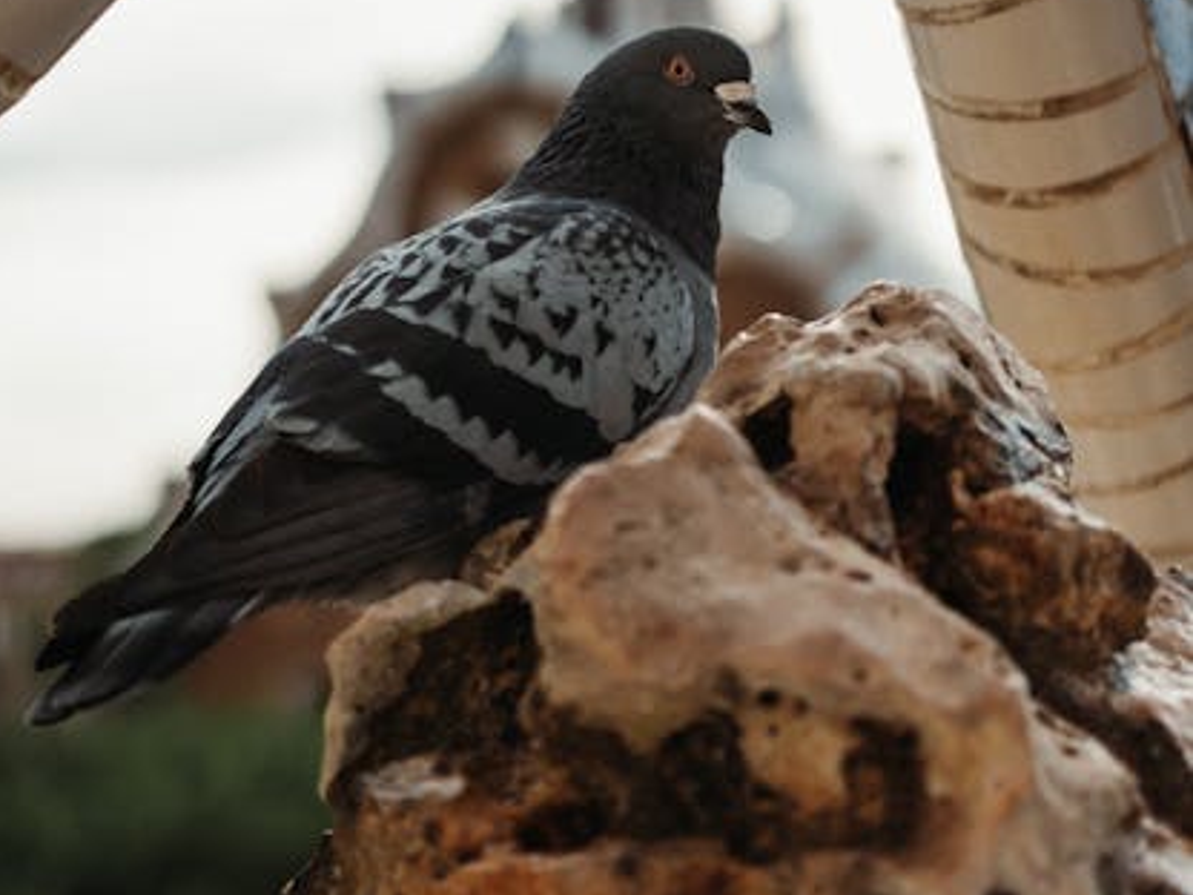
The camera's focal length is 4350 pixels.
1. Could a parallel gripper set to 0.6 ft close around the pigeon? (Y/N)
Y.
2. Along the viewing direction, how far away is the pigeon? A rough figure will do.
From where the picture was taken, the pigeon is about 5 ft away.
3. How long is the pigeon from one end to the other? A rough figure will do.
Along its longest axis, the pigeon measures 1 ft.
